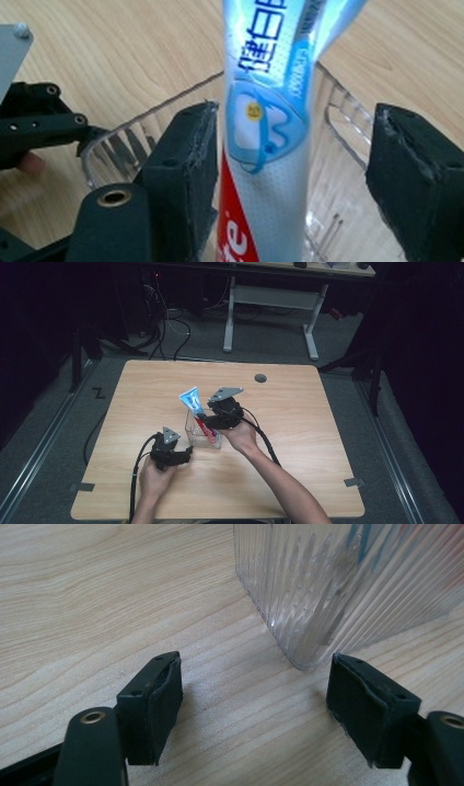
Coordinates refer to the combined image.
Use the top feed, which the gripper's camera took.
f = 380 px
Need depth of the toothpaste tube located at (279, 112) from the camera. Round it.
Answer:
~11 cm.
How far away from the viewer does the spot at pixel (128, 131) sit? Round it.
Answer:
~14 cm.
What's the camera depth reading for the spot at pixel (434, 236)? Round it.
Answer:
~7 cm.
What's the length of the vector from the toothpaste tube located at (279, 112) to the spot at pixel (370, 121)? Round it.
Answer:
~4 cm.
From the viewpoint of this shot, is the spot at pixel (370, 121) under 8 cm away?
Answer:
No.
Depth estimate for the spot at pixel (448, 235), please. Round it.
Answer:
~7 cm.
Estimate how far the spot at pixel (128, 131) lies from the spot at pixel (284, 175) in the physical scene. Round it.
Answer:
~6 cm.
